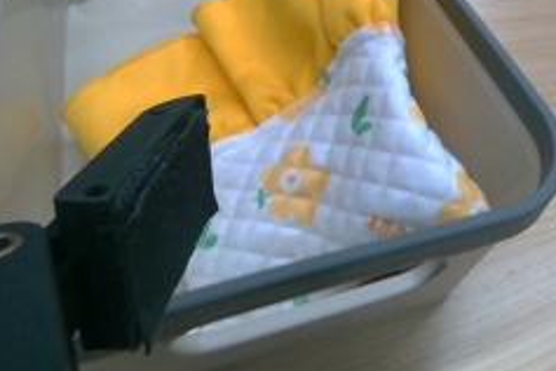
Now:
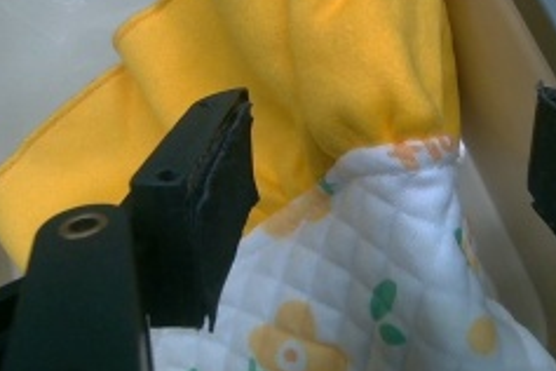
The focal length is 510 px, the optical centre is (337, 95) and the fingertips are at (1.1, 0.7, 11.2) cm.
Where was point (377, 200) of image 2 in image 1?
[361, 58]
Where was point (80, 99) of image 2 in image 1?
[158, 48]
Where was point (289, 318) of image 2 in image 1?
[292, 155]
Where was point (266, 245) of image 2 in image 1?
[278, 126]
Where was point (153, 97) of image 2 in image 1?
[214, 42]
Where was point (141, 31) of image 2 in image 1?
[213, 9]
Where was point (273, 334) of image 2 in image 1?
[279, 168]
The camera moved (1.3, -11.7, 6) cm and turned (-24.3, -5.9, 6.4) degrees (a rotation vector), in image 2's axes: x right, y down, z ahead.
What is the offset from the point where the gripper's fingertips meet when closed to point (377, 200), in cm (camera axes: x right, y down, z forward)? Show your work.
Same point in image 1: (361, 58)
Lens distortion: small
Without the rotation = (361, 58) rotated by (24.3, 5.9, -6.4) degrees = (403, -189)
Parallax in y = -189 - 200 = -389 px
Pixels from centre = -189 - 95 = -284 px
Depth = (focal length * move down - pixels from centre * move ahead) / parallax = (510 * (-11.7) - (-284) * 6) / (-389) = (-5967 - (-1704)) / (-389) = -4263 / (-389) = 11.0 cm
Right of the camera = (x - centre x) * depth / focal length = (377 - 337) * 11.0 / 510 = 0.9 cm
Down from the camera = (y - centre y) * depth / focal length = (200 - 95) * 11.0 / 510 = 2.3 cm
Offset = (right, down, depth) - fingertips = (0.9, 2.3, 11.0) - (1.1, 0.7, 11.2) = (-0.2, 1.6, -0.2) cm
If I closed now, would that point be between the fingertips? maybe
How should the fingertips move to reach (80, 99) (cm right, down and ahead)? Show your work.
Same point in image 1: (158, 48)
Lens distortion: small
Without the rotation = (158, 48) rotated by (24.3, 5.9, -6.4) degrees = (179, -167)
Parallax in y = -167 - 99 = -266 px
Pixels from centre = -167 - 95 = -262 px
Depth = (focal length * move down - pixels from centre * move ahead) / parallax = (510 * (-11.7) - (-262) * 6) / (-266) = (-5967 - (-1572)) / (-266) = -4395 / (-266) = 16.5 cm
Right of the camera = (x - centre x) * depth / focal length = (80 - 337) * 16.5 / 510 = -8.3 cm
Down from the camera = (y - centre y) * depth / focal length = (99 - 95) * 16.5 / 510 = 0.1 cm
Offset = (right, down, depth) - fingertips = (-8.3, 0.1, 16.5) - (1.1, 0.7, 11.2) = (-9.4, -0.6, 5.3) cm
If I closed now, would that point be between the fingertips? no
